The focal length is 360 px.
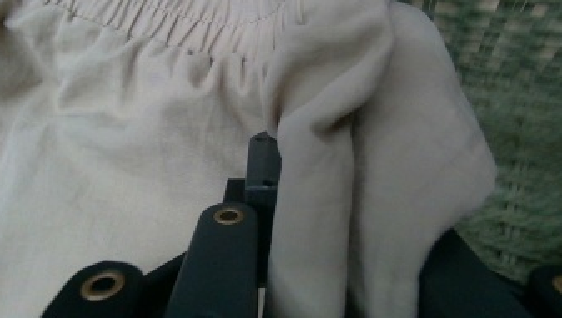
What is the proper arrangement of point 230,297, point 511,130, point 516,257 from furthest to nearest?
point 511,130
point 516,257
point 230,297

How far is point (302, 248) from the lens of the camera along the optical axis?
0.198 ft

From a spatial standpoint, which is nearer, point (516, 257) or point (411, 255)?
point (411, 255)

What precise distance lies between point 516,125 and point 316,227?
15.9 cm

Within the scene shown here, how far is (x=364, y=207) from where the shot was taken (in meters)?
0.063

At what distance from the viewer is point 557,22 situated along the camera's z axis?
14.2 centimetres

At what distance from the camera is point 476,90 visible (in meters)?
0.187

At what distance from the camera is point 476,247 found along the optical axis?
6.22 inches

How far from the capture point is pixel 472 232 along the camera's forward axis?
0.526 ft

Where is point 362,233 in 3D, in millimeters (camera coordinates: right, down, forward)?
(14, 13, 64)

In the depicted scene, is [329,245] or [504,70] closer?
[329,245]

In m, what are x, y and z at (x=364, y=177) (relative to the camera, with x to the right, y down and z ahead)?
(0.014, 0.003, 0.064)

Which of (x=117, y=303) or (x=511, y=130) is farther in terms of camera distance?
(x=511, y=130)

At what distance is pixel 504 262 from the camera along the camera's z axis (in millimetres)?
153

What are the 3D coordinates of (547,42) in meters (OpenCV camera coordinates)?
(0.110, -0.048, 0.152)

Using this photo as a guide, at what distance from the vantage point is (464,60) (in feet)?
0.590

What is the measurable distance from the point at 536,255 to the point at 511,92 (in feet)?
0.258

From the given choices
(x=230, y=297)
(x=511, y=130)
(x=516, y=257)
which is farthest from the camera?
(x=511, y=130)

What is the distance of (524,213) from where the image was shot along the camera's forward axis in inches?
6.27

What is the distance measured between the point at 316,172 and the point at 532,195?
14.5 cm

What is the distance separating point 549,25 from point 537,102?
4.5 cm

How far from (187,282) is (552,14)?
16.2 centimetres
